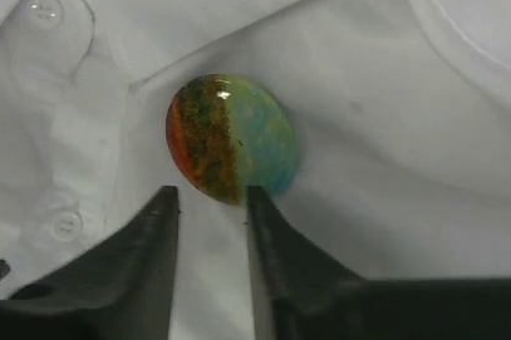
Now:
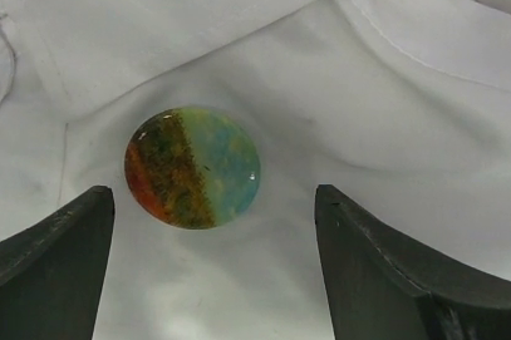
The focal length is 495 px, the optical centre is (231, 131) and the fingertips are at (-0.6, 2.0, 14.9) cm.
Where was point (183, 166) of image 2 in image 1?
[218, 135]
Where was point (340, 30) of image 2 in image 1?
[400, 5]
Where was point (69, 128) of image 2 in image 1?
[129, 89]
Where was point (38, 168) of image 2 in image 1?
[103, 125]
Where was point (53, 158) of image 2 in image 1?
[115, 117]
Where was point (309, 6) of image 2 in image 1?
out of view
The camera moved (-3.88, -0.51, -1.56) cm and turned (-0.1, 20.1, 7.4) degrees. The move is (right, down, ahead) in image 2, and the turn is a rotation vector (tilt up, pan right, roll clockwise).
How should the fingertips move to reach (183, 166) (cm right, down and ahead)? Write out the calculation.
In image 1: (218, 135)
Lens distortion: small
Without the rotation = (218, 135) rotated by (0.1, -20.1, -7.4) degrees = (36, 148)
Shift in x = 36 − 183 = -147 px
Pixels from centre = 36 − 231 = -195 px
Depth = (focal length × move right − pixels from centre × move ahead) ÷ shift = (495 × (-3.88) − (-195) × (-1.56)) ÷ (-147) = (-1920.6 − 304.2) ÷ (-147) = -2224.8 ÷ (-147) = 15.1 cm
Right of the camera = (x − centre x) × depth ÷ focal length = (183 − 231) × 15.1 ÷ 495 = -1.5 cm
Down from the camera = (y − centre y) × depth ÷ focal length = (166 − 131) × 15.1 ÷ 495 = 1.1 cm
From the fingertips = (right, down, depth) − fingertips = (-1.5, 1.1, 15.1) − (-0.6, 2.0, 14.9) = (-0.9, -0.9, 0.2) cm
Between the fingers? maybe
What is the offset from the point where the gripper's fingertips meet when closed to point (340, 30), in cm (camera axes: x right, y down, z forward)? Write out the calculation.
In image 1: (400, 5)
Lens distortion: small
Without the rotation = (400, 5) rotated by (0.1, -20.1, -7.4) degrees = (204, 1)
Shift in x = 204 − 340 = -136 px
Pixels from centre = 204 − 231 = -27 px
Depth = (focal length × move right − pixels from centre × move ahead) ÷ shift = (495 × (-3.88) − (-27) × (-1.56)) ÷ (-136) = (-1920.6 − 42.12) ÷ (-136) = -1962.72 ÷ (-136) = 14.4 cm
Right of the camera = (x − centre x) × depth ÷ focal length = (340 − 231) × 14.4 ÷ 495 = 3.2 cm
Down from the camera = (y − centre y) × depth ÷ focal length = (30 − 131) × 14.4 ÷ 495 = -2.9 cm
From the fingertips = (right, down, depth) − fingertips = (3.2, -2.9, 14.4) − (-0.6, 2.0, 14.9) = (3.8, -4.9, -0.5) cm
Between the fingers? no
